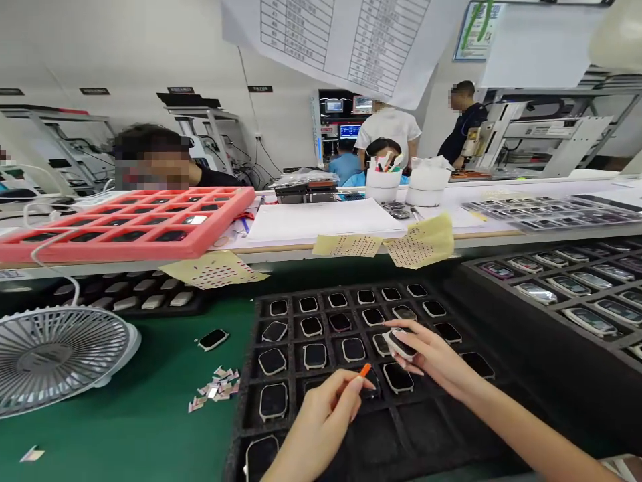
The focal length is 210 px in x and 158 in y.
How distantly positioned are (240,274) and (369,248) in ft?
0.85

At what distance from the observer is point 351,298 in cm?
49.8

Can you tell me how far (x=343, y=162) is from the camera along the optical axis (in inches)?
92.77

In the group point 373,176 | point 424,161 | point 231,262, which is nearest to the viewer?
point 231,262

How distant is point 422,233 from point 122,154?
1.06 m

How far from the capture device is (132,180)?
2.730 feet

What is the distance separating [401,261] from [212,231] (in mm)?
375

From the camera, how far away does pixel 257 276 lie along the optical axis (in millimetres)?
451

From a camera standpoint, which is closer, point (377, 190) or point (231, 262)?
point (231, 262)

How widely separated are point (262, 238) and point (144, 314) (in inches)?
15.77

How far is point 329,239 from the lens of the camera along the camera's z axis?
366 mm

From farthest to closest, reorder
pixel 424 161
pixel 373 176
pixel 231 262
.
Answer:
pixel 373 176 > pixel 424 161 > pixel 231 262

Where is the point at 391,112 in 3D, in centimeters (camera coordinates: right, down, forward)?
(56.3, -134.7, 167.3)

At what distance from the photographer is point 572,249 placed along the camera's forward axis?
44.3 centimetres

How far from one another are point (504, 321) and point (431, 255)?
0.19 metres

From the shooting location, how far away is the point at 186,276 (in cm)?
41.7

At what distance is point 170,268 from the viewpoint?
0.40 m

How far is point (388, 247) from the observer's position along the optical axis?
39.8cm

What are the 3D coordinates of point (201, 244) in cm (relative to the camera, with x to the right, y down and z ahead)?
(-19.4, 0.7, 36.0)

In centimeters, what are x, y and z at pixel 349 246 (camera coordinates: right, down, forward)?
(5.3, 1.4, 38.7)

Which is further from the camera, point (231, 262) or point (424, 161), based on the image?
point (424, 161)

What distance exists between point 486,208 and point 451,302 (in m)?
0.31
